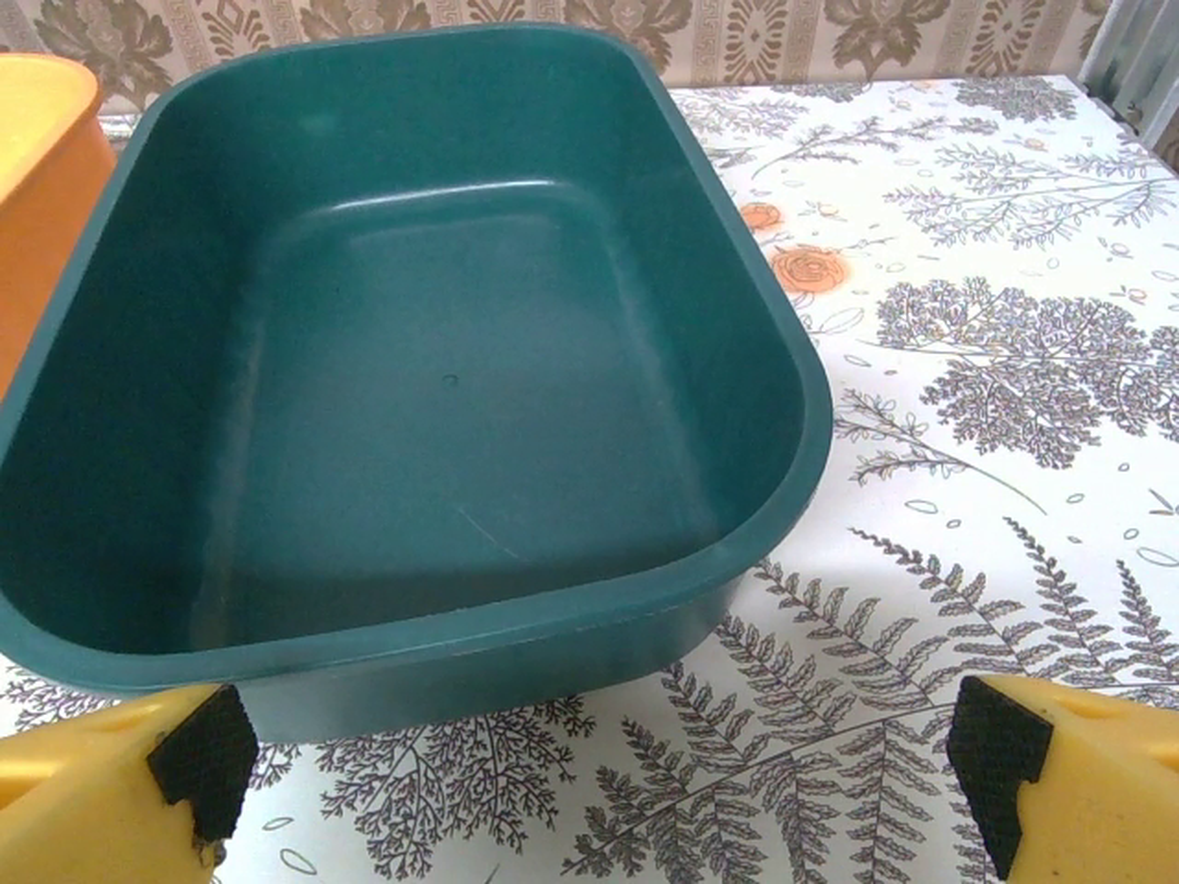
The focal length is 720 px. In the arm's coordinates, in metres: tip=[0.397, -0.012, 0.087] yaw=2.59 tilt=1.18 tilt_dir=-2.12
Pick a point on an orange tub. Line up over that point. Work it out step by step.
Orange tub: pixel (56, 151)
Going straight down, the gripper lands at: (613, 854)
Error right in the picture ~ -0.162 m
Error up in the picture ~ 0.176 m
Picture right, in the arm's axes = (cos(yaw), sin(yaw)) = (cos(2.59), sin(2.59)) = (-0.852, 0.524)
Picture up, in the arm's axes = (-sin(yaw), cos(yaw)) = (-0.524, -0.852)
Move = error right * picture right + error up * picture up = -0.162 * (-0.852, 0.524) + 0.176 * (-0.524, -0.852) = (0.046, -0.235) m
New position = tip + move = (0.397, -0.012) + (0.046, -0.235) = (0.443, -0.247) m
Distance to move = sqrt(0.046**2 + (-0.235)**2) = 0.239 m
Lined up before the move (within 0.02 m)? 0.239 >= 0.02, so no
